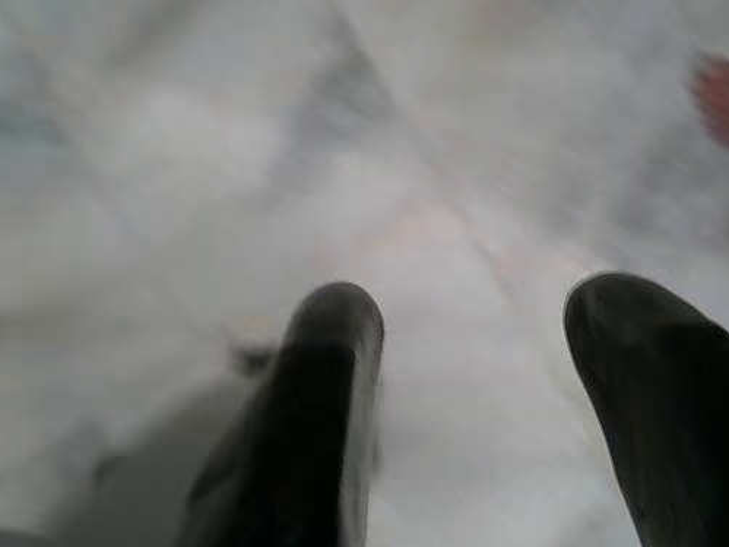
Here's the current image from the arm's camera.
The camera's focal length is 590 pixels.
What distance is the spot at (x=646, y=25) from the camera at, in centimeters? 63
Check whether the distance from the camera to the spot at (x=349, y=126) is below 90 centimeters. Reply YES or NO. YES
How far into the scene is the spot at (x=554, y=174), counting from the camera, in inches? 24
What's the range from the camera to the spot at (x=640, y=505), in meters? 0.07
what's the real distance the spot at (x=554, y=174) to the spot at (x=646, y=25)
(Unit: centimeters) 20
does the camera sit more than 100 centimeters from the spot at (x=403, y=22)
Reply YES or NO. NO
